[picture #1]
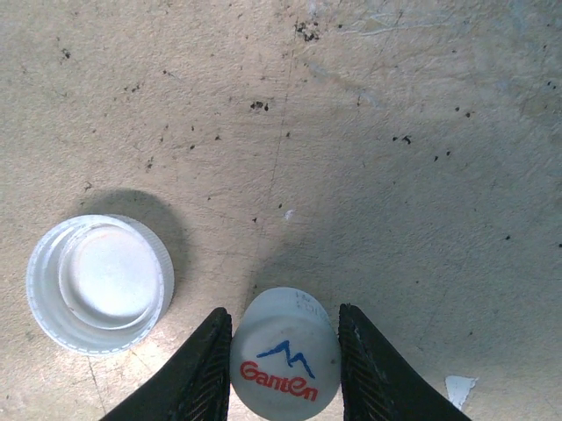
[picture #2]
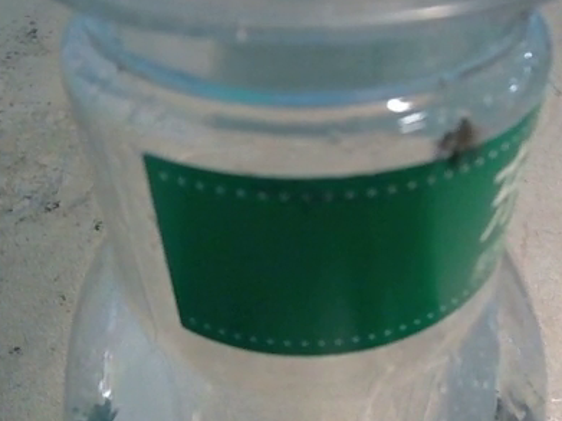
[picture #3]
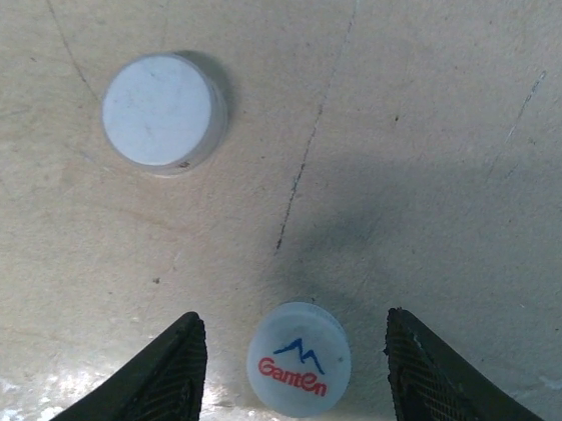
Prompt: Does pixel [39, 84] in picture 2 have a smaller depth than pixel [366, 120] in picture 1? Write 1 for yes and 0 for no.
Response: 0

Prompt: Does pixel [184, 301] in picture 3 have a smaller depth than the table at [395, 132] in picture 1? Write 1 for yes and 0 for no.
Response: 0

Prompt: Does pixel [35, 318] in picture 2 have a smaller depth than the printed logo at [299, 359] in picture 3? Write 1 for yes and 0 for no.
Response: 0

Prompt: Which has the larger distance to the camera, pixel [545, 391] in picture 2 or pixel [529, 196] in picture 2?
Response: Pixel [529, 196] in picture 2.

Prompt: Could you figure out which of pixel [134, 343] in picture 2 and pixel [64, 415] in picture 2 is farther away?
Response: Pixel [134, 343] in picture 2.

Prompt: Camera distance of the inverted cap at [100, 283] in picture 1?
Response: Approx. 0.106 meters.

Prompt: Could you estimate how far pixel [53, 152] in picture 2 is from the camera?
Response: Approx. 0.272 meters.

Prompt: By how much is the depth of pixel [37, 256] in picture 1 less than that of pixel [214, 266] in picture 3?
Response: 0.032 meters.

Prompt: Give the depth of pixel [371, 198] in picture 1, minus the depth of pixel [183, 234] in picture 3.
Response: -0.031 meters.

